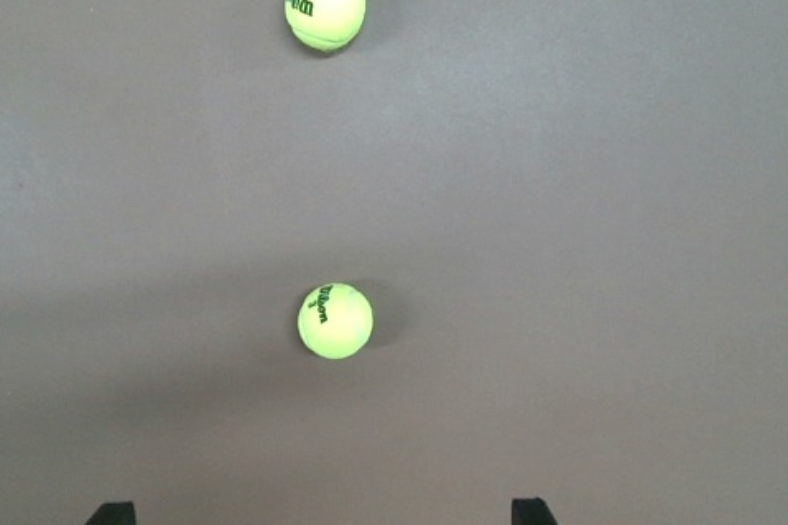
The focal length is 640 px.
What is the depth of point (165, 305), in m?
0.623
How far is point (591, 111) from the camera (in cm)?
58.7
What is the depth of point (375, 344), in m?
0.630
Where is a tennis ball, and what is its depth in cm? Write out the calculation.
Location: (324, 5)
Opposite edges: (285, 7), (364, 7)
Span in pixels = 364 - 285 = 79 px
Physical span ≈ 6.6 cm
Distance from the camera = focal length · physical span / span in pixels = 640 · 6.6 / 79 = 53.5 cm
